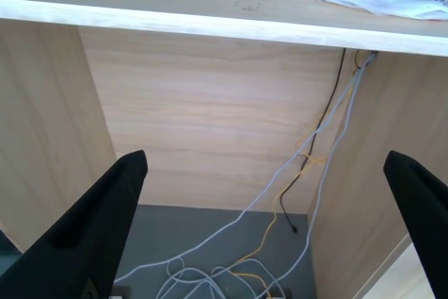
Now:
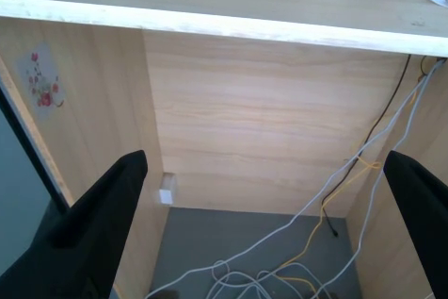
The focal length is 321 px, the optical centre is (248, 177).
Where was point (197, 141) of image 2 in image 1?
[148, 137]
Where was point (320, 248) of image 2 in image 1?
[278, 244]
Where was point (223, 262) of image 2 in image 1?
[176, 258]
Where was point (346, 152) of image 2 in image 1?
[298, 148]
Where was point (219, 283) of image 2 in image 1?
[172, 279]
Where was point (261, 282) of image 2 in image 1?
[214, 278]
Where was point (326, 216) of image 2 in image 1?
[284, 212]
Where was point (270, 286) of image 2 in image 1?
[223, 282]
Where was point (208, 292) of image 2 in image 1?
[161, 287]
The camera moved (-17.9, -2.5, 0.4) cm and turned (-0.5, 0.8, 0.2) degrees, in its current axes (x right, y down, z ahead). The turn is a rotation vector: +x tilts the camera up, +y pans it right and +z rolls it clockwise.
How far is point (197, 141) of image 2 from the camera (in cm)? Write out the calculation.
In image 1: (148, 137)
Lens distortion: small
Without the rotation = (148, 137) rotated by (0.5, -0.8, -0.2) degrees = (143, 134)
Disparity in x = 143 - 197 = -54 px
Pixels from centre = 143 - 248 = -105 px
Depth = (focal length · move right - pixels from centre · move ahead) / disparity = (321 · (-17.9) - (-105) · 0.4) / (-54) = (-5745.9 - (-42)) / (-54) = -5703.9 / (-54) = 105.6 cm
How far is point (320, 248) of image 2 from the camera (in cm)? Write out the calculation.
In image 1: (278, 244)
Lens distortion: small
Without the rotation = (278, 244) rotated by (0.5, -0.8, -0.2) degrees = (274, 241)
Disparity in x = 274 - 320 = -46 px
Pixels from centre = 274 - 248 = 26 px
Depth = (focal length · move right - pixels from centre · move ahead) / disparity = (321 · (-17.9) - 26 · 0.4) / (-46) = (-5745.9 - 10.4) / (-46) = -5756.3 / (-46) = 125.1 cm
